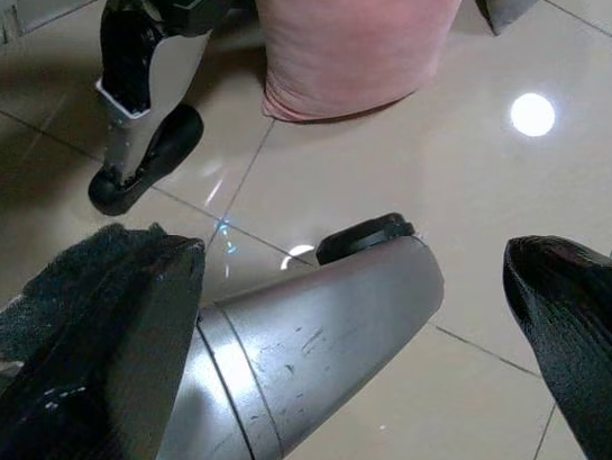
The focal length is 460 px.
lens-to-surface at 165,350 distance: 0.084 m
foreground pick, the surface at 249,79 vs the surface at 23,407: the surface at 23,407
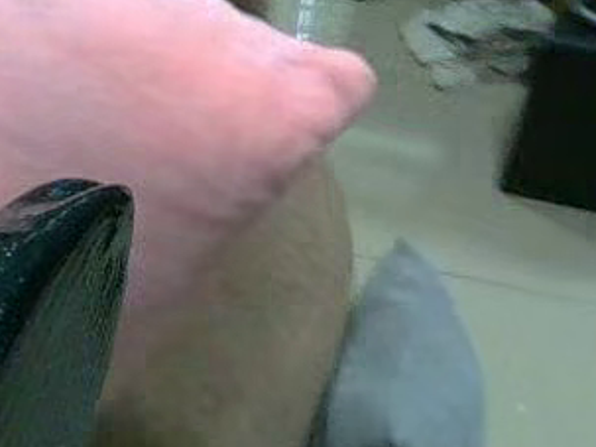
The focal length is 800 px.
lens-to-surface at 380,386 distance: 0.628 m
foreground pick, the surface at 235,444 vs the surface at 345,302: the surface at 235,444
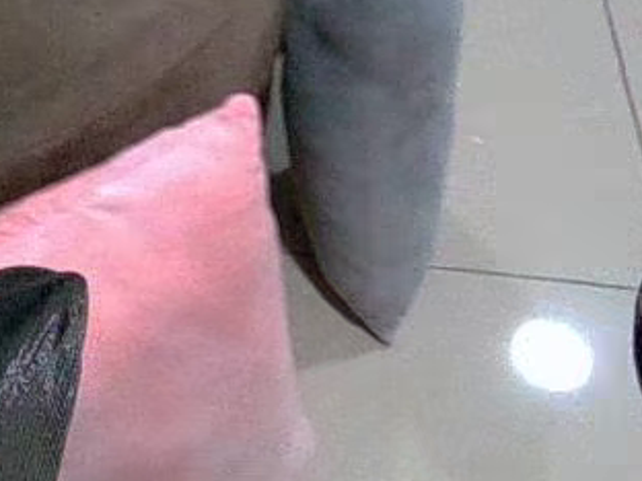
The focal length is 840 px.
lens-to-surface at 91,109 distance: 0.491 m
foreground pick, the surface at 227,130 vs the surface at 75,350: the surface at 75,350
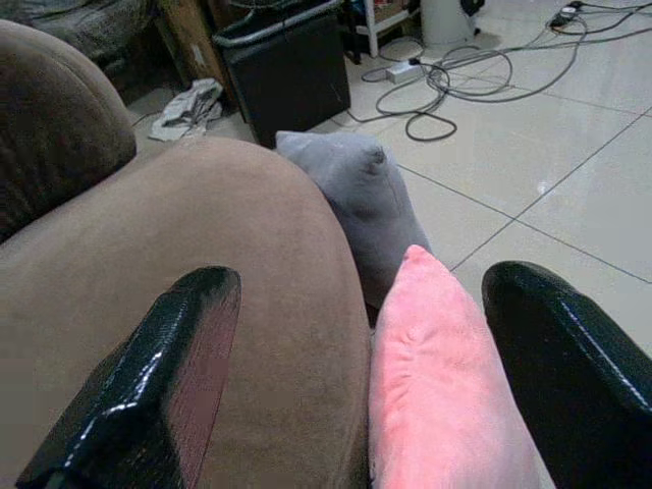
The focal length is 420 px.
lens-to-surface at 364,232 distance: 0.628 m
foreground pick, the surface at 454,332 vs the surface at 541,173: the surface at 454,332
